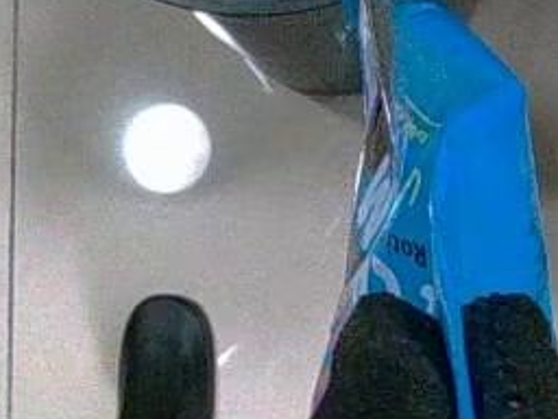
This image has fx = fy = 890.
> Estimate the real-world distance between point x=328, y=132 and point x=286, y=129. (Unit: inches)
approximately 1.2 in
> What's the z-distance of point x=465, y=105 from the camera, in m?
approximately 0.109 m
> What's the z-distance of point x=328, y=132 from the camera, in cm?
approximately 63.9 cm
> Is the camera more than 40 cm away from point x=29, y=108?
yes
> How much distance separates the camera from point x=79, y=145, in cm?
approximately 68.0 cm
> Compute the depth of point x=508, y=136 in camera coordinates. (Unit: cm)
approximately 10.9 cm
